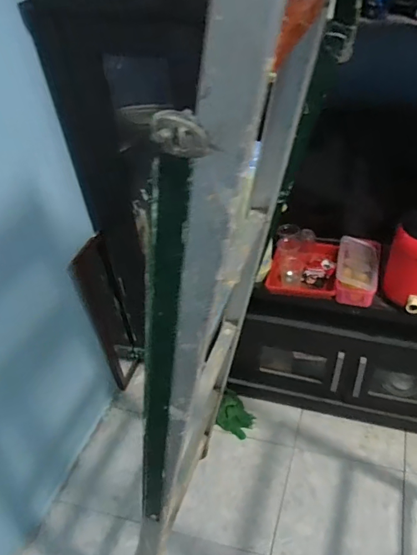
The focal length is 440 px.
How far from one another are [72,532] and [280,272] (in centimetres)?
109.6

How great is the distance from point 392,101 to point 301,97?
1.195 m

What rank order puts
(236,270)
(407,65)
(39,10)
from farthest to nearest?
(407,65) → (39,10) → (236,270)

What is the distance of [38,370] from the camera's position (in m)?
1.435

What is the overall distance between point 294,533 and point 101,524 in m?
0.651

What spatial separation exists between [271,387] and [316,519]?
0.502m

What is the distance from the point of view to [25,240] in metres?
1.375

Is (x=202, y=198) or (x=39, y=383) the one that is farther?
(x=39, y=383)

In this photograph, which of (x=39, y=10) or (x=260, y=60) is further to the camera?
(x=39, y=10)

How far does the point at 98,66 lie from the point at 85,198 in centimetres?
42.9

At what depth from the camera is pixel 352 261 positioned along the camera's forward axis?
52.39 inches

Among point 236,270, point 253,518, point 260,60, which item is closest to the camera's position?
point 260,60

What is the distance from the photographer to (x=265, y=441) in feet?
5.271

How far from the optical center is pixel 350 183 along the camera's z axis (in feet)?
6.357

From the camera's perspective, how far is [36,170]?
54.05 inches

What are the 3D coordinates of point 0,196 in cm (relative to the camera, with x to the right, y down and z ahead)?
(-53.7, -19.3, 129.1)

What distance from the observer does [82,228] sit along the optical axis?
1.556m

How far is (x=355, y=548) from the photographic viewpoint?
1.238 m

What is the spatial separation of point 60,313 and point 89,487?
2.080 feet

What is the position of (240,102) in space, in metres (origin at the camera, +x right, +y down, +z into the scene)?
(0.025, -0.116, 0.326)

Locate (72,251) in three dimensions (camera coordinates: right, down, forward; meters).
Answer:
(-0.426, -0.063, 1.515)

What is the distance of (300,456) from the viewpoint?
153.7 centimetres
